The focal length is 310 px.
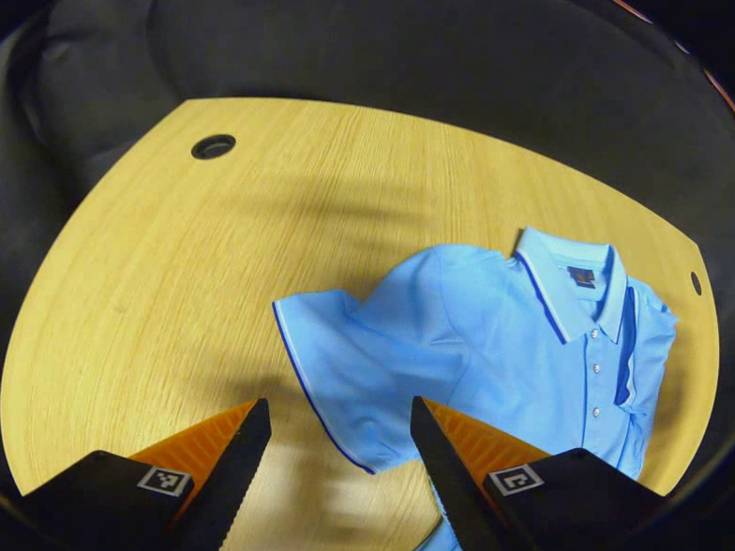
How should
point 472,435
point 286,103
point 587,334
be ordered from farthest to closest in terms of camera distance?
point 286,103 > point 587,334 > point 472,435

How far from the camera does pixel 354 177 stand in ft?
0.961

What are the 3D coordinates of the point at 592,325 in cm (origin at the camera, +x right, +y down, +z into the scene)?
(22.2, 5.4, 22.8)

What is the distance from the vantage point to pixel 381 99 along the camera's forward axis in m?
0.348

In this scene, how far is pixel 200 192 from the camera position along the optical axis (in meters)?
0.263

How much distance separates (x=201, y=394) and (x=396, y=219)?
0.235 meters

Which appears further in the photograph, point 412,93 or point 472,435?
point 412,93

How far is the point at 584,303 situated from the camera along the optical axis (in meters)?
0.249

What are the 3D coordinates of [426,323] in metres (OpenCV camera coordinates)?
(0.045, 0.042, 0.223)

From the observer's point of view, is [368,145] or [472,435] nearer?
[472,435]

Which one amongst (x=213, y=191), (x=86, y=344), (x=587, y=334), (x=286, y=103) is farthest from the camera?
(x=286, y=103)

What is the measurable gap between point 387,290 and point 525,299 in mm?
123

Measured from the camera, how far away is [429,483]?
165 millimetres

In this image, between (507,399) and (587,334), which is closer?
(507,399)

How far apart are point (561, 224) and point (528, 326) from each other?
173 mm

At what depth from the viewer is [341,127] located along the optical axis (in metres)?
0.336

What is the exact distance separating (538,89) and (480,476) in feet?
1.413

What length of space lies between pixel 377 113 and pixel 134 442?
1.644 feet

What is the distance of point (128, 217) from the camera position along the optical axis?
23.8 cm

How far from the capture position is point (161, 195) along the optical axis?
0.842ft

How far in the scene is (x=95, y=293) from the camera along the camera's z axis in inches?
7.68

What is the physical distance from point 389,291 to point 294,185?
15.4 cm

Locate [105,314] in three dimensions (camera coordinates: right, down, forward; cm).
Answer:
(-23.1, 4.0, 18.9)
